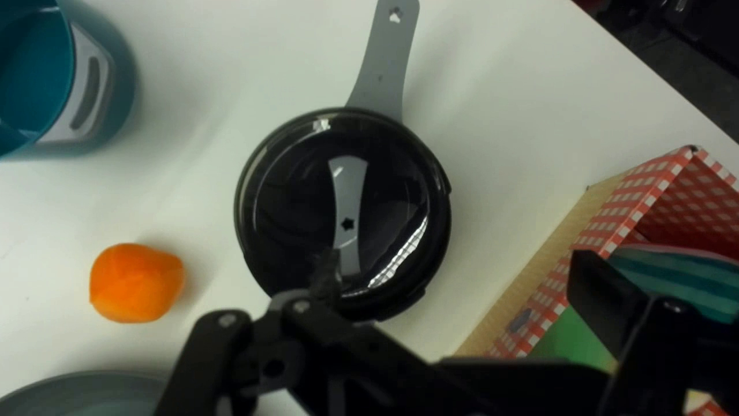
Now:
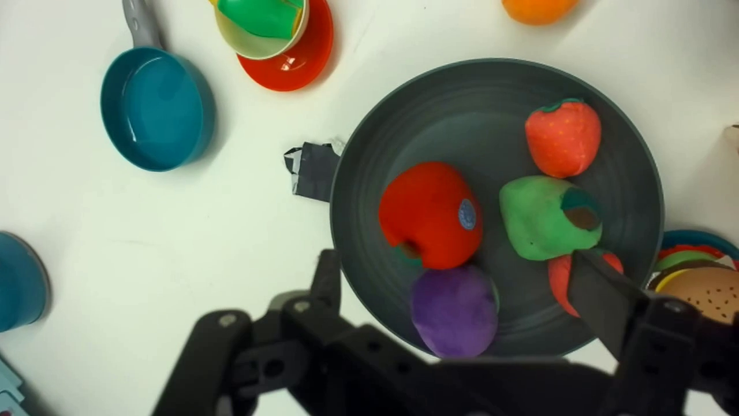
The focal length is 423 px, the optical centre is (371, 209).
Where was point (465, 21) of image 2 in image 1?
[77, 310]
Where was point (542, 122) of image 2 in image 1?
out of view
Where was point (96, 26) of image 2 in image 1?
out of view
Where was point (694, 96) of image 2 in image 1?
hidden
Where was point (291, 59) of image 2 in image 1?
out of view
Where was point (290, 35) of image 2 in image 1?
out of view
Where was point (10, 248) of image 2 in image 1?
out of view
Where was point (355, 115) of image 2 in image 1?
out of view
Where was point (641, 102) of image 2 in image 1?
hidden
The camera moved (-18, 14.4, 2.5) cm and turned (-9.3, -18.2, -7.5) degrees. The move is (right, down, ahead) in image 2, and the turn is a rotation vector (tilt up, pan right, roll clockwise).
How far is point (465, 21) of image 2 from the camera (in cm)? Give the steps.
Match in image 1: (77, 310)
Lens distortion: small
Corrected for the turn = (77, 310) rotated by (9.3, 18.2, 7.5) degrees = (243, 205)
Disparity in x = 243 - 465 = -222 px
Pixels from centre = 243 - 371 = -128 px
Depth = (focal length · move right - pixels from centre · move ahead) / disparity = (423 · (-18) - (-128) · 2.5) / (-222) = (-7614 - (-320)) / (-222) = -7294 / (-222) = 32.9 cm
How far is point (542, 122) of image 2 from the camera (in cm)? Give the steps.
Match in image 1: out of view, so can't triangulate
Estimated depth ≈ 29.4 cm
